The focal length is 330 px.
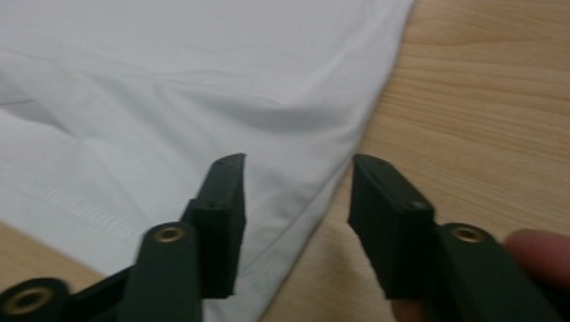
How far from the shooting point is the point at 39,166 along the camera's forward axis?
140 mm

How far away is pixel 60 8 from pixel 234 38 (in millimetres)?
119

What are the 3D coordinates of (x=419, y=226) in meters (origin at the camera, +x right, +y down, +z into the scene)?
(0.028, 0.014, 0.069)

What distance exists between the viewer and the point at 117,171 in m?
0.139

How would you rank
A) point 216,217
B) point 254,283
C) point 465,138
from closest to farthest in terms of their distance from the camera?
point 216,217 < point 254,283 < point 465,138

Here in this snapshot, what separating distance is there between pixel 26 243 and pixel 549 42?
274 mm

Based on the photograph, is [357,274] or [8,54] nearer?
[357,274]

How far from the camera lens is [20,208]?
0.129m

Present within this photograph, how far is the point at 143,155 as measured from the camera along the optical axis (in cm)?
14.4

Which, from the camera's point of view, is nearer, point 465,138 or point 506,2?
point 465,138

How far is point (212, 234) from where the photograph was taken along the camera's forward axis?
0.233 feet

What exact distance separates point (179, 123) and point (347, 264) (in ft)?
0.320

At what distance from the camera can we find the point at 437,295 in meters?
0.066

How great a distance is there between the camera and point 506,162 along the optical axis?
0.478 ft

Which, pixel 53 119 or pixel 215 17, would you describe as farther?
pixel 215 17

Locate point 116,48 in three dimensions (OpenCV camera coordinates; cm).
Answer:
(-9.6, -6.4, 18.1)

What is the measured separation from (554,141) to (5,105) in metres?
0.265

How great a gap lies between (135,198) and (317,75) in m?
0.106

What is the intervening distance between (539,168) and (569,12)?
0.400ft

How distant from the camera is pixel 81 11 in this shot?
199mm

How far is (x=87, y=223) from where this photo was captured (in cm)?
12.6

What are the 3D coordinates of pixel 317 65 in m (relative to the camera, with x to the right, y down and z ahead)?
(0.017, -0.052, 0.175)

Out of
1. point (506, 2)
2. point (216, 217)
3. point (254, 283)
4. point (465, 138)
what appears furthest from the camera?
point (506, 2)
